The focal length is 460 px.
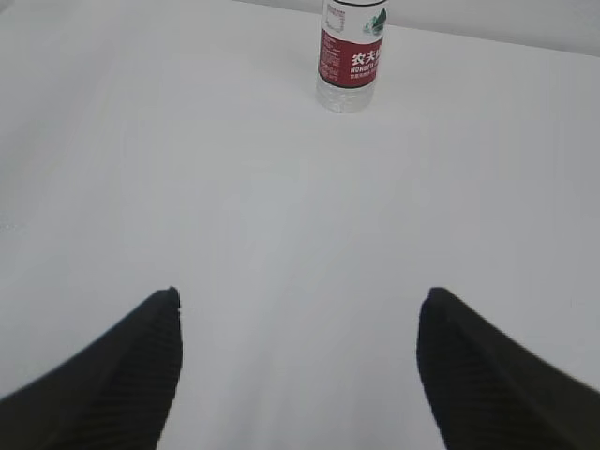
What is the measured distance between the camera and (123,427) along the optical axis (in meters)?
0.08

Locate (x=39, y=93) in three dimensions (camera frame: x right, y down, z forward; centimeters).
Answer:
(-28.6, -12.5, 50.5)

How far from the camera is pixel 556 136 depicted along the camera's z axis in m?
0.49

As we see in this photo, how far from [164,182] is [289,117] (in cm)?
15.0

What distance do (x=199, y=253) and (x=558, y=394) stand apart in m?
0.34

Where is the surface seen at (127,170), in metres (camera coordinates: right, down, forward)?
(-0.168, -0.036, 0.443)

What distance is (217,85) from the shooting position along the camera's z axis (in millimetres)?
526

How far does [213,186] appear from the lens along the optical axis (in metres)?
0.43

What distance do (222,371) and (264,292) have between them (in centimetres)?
6.8

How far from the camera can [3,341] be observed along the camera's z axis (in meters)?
0.34

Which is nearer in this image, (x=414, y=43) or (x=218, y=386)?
(x=218, y=386)

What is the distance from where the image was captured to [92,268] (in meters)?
0.38

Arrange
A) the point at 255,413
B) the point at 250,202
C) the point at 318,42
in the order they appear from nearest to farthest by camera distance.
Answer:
the point at 255,413 → the point at 250,202 → the point at 318,42

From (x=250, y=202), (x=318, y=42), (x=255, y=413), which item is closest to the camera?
(x=255, y=413)

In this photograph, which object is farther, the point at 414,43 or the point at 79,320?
the point at 414,43

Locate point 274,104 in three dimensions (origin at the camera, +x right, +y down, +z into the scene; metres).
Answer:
(-0.031, -0.114, 0.508)

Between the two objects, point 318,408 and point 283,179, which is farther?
point 283,179

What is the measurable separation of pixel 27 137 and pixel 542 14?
61.4cm

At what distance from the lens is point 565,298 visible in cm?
37.2

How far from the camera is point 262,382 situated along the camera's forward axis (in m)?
0.33

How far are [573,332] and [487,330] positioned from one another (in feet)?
1.05

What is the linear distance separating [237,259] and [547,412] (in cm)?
33.0

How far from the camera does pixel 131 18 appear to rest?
599 mm
